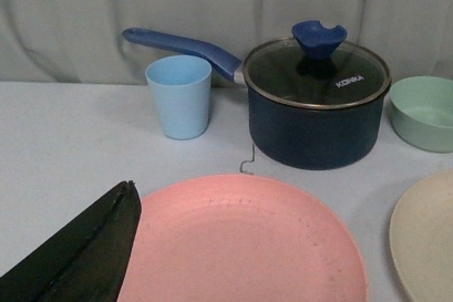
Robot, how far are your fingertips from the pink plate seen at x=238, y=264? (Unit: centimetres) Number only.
31.4

